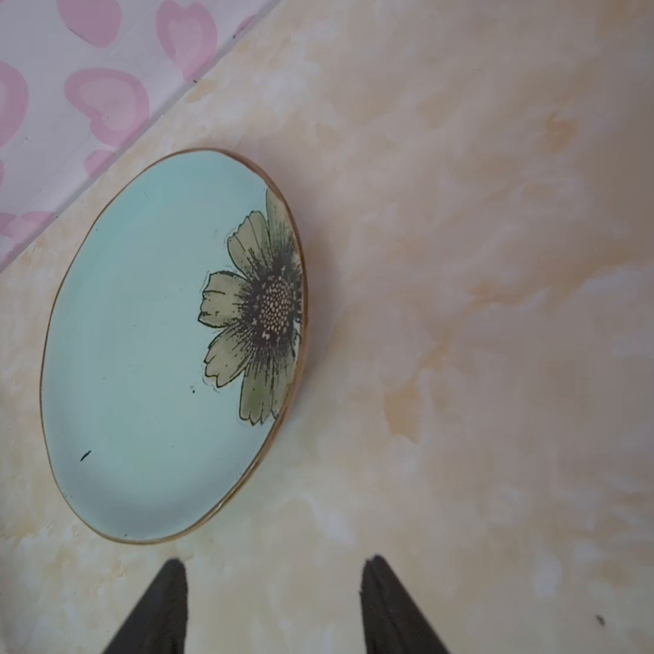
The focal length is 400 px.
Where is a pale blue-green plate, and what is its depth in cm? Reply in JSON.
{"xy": [180, 308], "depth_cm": 23.7}
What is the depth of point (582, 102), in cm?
14.8
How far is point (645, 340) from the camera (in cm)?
12.6
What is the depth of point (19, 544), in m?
0.282
